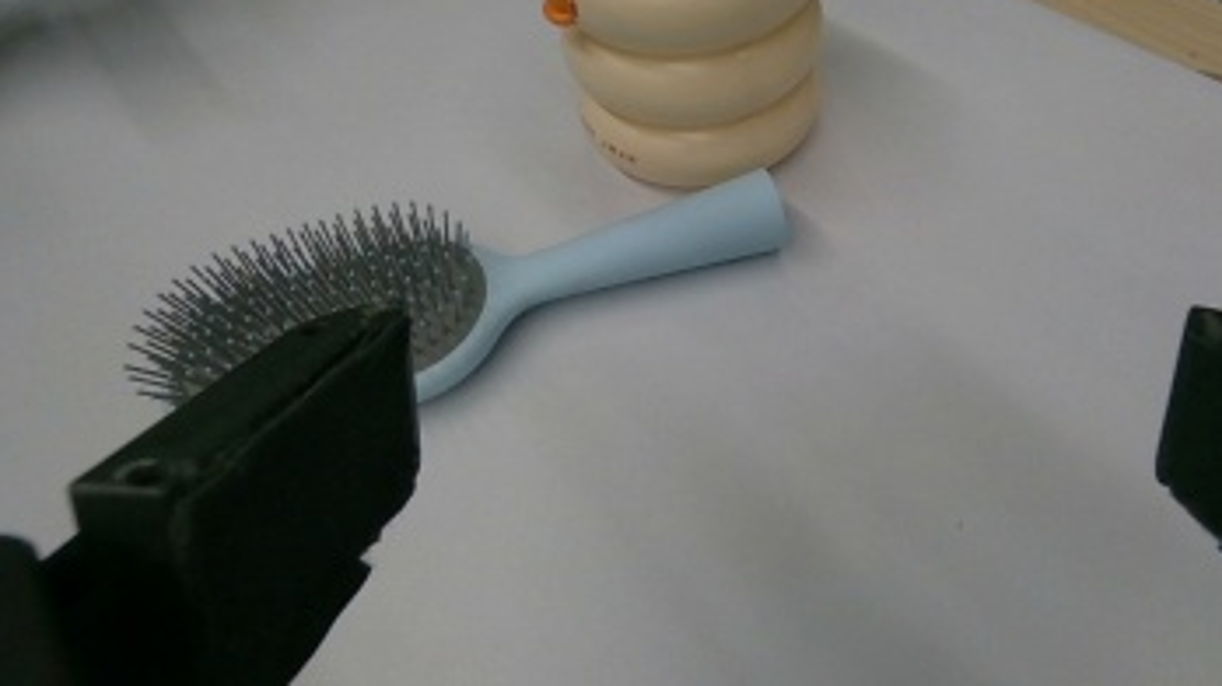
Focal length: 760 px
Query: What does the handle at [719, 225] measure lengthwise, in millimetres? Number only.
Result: 98
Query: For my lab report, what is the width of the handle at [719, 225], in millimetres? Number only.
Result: 23
